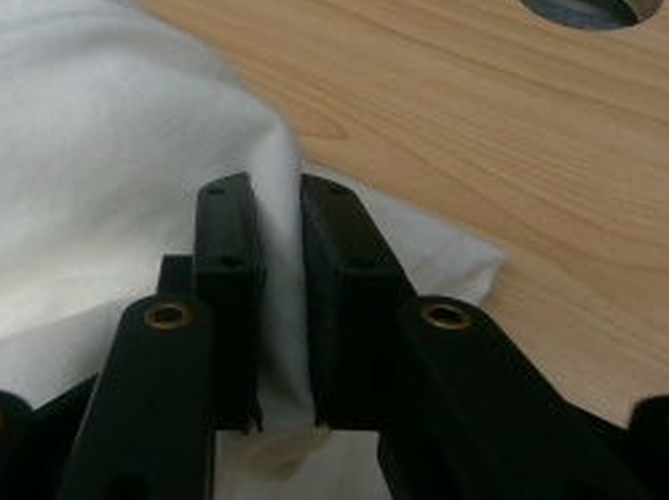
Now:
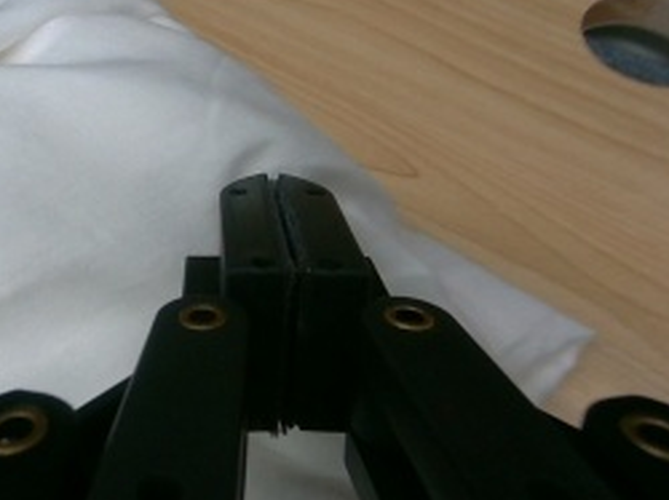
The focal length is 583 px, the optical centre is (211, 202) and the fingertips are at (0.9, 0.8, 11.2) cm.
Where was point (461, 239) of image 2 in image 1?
[394, 197]
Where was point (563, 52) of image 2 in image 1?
[493, 4]
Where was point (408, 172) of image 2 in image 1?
[337, 134]
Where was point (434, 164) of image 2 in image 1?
[364, 124]
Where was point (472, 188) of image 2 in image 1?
[404, 145]
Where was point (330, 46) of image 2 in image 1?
[253, 15]
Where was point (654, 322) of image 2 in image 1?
[598, 267]
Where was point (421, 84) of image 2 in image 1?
[349, 45]
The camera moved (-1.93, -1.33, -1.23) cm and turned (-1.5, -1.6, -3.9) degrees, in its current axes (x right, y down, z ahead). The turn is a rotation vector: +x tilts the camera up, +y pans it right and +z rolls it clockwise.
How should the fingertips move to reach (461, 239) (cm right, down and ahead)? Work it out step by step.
In image 1: (394, 197)
Lens distortion: small
Corrected for the turn = (394, 197) rotated by (1.5, 1.6, 3.9) degrees = (413, 195)
Shift in x = 413 - 461 = -48 px
Pixels from centre = 413 - 211 = 202 px
Depth = (focal length × move right - pixels from centre × move ahead) / shift = (583 × (-1.93) - 202 × (-1.23)) / (-48) = (-1125.19 - (-248.46)) / (-48) = -876.73 / (-48) = 18.3 cm
Right of the camera = (x - centre x) × depth / focal length = (461 - 211) × 18.3 / 583 = 7.8 cm
Down from the camera = (y - centre y) × depth / focal length = (239 - 202) × 18.3 / 583 = 1.2 cm
Offset = (right, down, depth) - fingertips = (7.8, 1.2, 18.3) - (0.9, 0.8, 11.2) = (6.9, 0.4, 7.1) cm
Is that point where the fingertips would close? no
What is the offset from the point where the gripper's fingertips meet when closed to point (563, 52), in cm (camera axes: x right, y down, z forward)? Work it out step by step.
In image 1: (493, 4)
Lens distortion: small
Corrected for the turn = (493, 4) rotated by (1.5, 1.6, 3.9) degrees = (530, 5)
Shift in y = 5 - 52 = -47 px
Pixels from centre = 5 - 202 = -197 px
Depth = (focal length × move down - pixels from centre × move ahead) / shift = (583 × (-1.33) - (-197) × (-1.23)) / (-47) = (-775.39 - 242.31) / (-47) = -1017.7 / (-47) = 21.7 cm
Right of the camera ≈ 13.2 cm
Down from the camera ≈ -5.7 cm
Offset = (right, down, depth) - fingertips = (13.2, -5.7, 21.7) - (0.9, 0.8, 11.2) = (12.3, -6.5, 10.5) cm
Is that point where the fingertips would close? no
